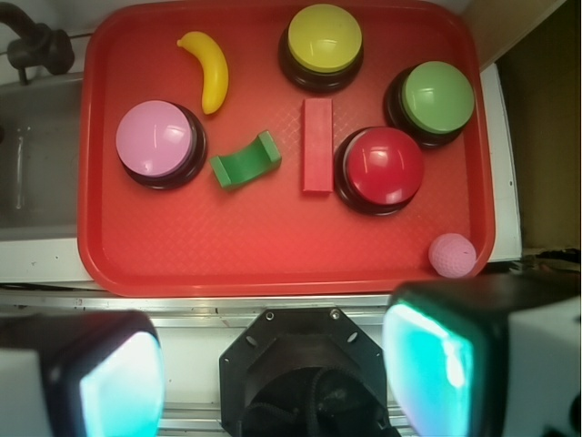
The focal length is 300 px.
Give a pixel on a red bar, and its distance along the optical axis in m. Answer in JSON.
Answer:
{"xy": [317, 145], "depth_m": 0.287}

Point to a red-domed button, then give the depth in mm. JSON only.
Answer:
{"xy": [379, 167], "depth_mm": 269}

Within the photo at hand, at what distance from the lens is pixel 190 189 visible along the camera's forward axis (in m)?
0.29

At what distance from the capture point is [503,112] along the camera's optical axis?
31.2cm

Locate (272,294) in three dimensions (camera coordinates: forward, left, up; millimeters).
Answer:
(284, 4, -68)

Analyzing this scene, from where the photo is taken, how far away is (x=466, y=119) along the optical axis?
10.67 inches

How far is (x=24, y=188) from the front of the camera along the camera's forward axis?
0.31 m

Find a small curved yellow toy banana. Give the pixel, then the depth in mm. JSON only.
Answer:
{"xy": [209, 71], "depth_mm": 287}

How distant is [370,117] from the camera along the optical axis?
0.30 m

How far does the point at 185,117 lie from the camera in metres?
0.27

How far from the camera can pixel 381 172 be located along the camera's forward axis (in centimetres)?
26.9

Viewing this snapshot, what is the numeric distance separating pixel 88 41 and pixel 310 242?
33.1 cm

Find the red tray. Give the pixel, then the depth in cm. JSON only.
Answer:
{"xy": [274, 259], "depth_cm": 29.2}

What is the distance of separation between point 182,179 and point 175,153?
1.08 inches

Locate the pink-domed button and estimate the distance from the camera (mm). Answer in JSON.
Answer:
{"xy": [158, 141], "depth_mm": 270}

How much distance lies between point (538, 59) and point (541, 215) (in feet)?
0.52

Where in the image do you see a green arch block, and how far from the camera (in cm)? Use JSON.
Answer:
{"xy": [245, 162], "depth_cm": 28.8}

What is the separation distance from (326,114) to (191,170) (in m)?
0.14

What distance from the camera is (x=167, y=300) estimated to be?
0.29 m

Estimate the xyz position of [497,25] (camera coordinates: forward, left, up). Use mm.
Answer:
(260, -214, 190)
